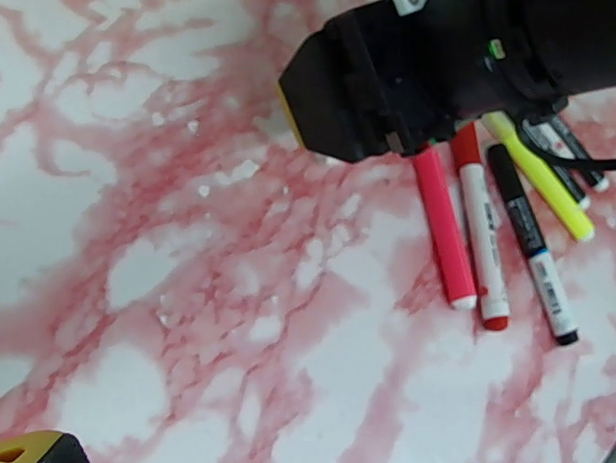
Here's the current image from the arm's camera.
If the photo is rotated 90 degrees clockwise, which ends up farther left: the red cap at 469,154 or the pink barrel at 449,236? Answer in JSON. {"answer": "the pink barrel"}
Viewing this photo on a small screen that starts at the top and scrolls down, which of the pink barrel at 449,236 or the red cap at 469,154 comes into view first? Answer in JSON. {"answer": "the red cap"}
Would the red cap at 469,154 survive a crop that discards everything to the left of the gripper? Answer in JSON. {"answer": "yes"}
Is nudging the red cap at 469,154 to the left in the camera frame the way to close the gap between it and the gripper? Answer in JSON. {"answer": "yes"}
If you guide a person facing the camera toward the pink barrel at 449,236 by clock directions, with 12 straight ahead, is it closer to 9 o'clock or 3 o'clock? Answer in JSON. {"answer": "9 o'clock"}
